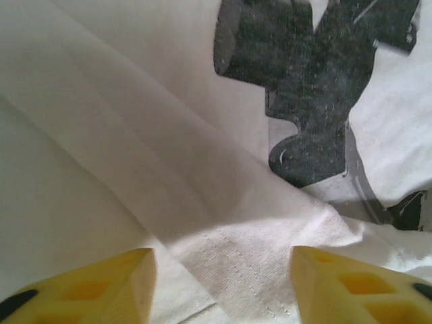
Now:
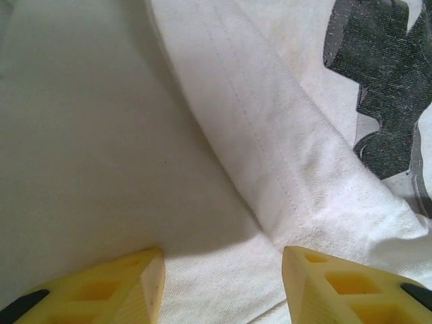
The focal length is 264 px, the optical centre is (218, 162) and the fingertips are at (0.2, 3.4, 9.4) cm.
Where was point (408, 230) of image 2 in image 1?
[337, 237]
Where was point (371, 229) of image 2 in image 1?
[292, 237]
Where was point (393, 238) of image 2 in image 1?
[324, 246]
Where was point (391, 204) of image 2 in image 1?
[309, 211]
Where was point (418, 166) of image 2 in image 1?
[356, 167]
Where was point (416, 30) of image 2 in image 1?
[324, 27]
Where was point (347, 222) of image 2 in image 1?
[262, 231]
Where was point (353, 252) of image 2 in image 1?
[273, 261]
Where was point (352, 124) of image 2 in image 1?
[262, 130]
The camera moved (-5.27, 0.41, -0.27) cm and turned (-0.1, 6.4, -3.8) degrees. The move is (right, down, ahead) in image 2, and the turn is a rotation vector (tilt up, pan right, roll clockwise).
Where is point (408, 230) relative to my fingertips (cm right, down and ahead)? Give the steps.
Same point in image 1: (337, 237)
Lens distortion: small
Without the rotation = (337, 237) rotated by (0.1, -6.4, 3.8) degrees = (298, 240)
Disparity in x = 298 - 408 = -110 px
Pixels from centre = 298 - 218 = 80 px
Depth = (focal length * move right - pixels from centre * move ahead) / disparity = (264 * (-5.27) - 80 * (-0.27)) / (-110) = (-1391.28 - (-21.6)) / (-110) = -1369.68 / (-110) = 12.5 cm
Right of the camera ~ 9.2 cm
Down from the camera ~ 3.3 cm
Offset = (right, down, depth) - fingertips = (9.2, 3.3, 12.5) - (0.2, 3.4, 9.4) = (9.0, -0.1, 3.1) cm
Between the fingers? no
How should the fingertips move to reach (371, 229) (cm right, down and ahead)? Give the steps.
Same point in image 1: (292, 237)
Lens distortion: small
Without the rotation = (292, 237) rotated by (0.1, -6.4, 3.8) degrees = (256, 238)
Disparity in x = 256 - 371 = -115 px
Pixels from centre = 256 - 218 = 38 px
Depth = (focal length * move right - pixels from centre * move ahead) / disparity = (264 * (-5.27) - 38 * (-0.27)) / (-115) = (-1391.28 - (-10.26)) / (-115) = -1381.02 / (-115) = 12.0 cm
Right of the camera ~ 7.1 cm
Down from the camera ~ 3.1 cm
Offset = (right, down, depth) - fingertips = (7.1, 3.1, 12.0) - (0.2, 3.4, 9.4) = (6.9, -0.3, 2.6) cm
Between the fingers? no
